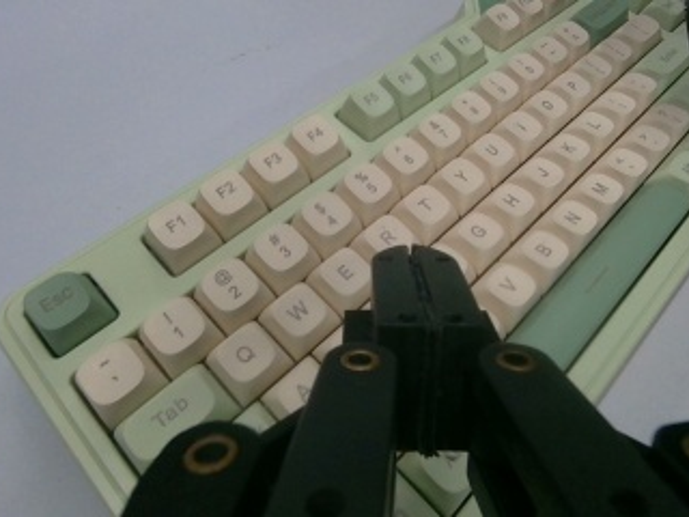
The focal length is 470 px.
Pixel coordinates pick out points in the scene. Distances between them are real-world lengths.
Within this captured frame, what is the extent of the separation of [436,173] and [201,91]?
138mm

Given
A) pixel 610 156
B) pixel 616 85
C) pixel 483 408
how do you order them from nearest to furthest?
pixel 483 408 < pixel 610 156 < pixel 616 85

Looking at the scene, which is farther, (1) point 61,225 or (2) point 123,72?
(2) point 123,72

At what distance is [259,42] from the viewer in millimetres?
263

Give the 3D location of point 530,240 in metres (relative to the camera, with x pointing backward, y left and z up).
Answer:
(-0.151, -0.061, 0.006)

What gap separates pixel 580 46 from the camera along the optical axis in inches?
8.10

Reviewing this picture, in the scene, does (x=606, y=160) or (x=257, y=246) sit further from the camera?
(x=606, y=160)

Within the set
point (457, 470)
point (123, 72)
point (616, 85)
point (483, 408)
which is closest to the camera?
point (483, 408)

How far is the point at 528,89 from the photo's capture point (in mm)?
192

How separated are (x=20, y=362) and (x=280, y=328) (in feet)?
0.237

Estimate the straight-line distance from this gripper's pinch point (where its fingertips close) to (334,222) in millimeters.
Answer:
44

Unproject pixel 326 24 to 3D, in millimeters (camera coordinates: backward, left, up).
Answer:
(-273, 10, 137)

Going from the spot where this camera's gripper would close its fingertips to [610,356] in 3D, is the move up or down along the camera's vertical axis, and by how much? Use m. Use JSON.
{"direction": "down", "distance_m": 0.022}

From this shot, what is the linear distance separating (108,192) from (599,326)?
196mm

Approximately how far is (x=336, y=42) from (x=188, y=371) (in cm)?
20.7

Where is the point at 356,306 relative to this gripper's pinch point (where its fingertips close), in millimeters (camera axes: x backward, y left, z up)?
(-27, 10, -7)

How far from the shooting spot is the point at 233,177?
0.503ft

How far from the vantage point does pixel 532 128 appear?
0.587ft

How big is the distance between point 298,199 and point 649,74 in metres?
0.167

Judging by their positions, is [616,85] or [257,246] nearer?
[257,246]

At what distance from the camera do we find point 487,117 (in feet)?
0.589

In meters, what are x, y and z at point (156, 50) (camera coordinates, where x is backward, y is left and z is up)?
(-0.259, 0.103, 0.114)

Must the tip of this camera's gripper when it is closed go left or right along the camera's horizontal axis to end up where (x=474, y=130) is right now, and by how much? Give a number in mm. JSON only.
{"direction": "right", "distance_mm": 37}

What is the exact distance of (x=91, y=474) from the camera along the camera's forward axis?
0.386ft

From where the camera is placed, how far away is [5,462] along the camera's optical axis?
0.144 metres

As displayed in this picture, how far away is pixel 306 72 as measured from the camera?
0.248m

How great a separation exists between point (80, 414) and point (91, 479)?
1.7cm
